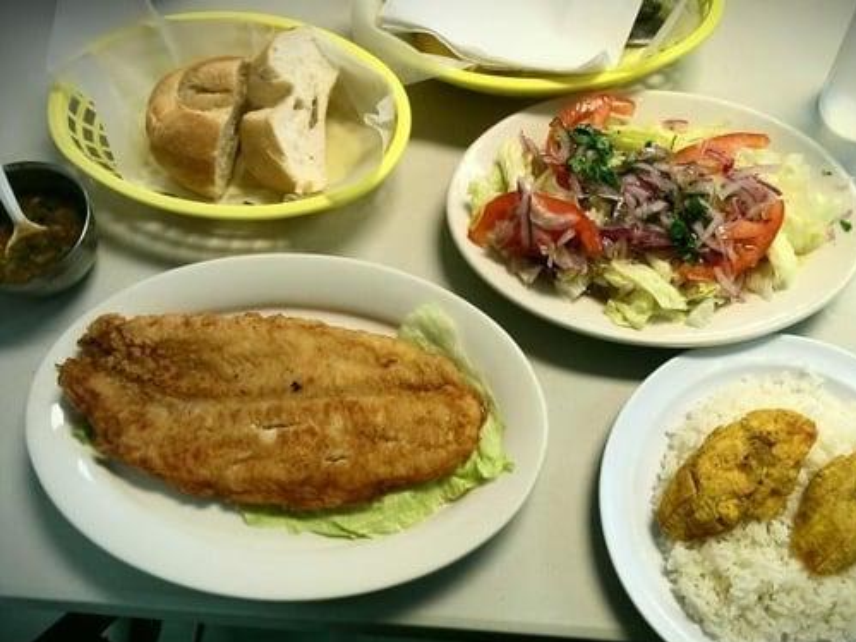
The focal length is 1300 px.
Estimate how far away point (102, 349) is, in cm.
73.8
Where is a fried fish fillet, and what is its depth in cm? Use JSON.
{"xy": [271, 405], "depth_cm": 73.0}
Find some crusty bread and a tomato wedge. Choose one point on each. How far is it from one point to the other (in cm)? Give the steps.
Crusty bread: pixel (289, 114), depth ≈ 83.4 cm
Tomato wedge: pixel (544, 208), depth ≈ 79.5 cm
Difference across the image ≈ 17.4 cm
Depth difference = 83.4 − 79.5 = 3.9 cm
Total distance = √(difference across the image² + depth difference²) = √(17.4² + 3.9²) = 17.8 cm
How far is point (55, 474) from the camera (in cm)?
70.8
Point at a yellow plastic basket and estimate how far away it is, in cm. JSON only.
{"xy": [103, 170], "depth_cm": 81.3}
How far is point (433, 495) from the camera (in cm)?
72.7
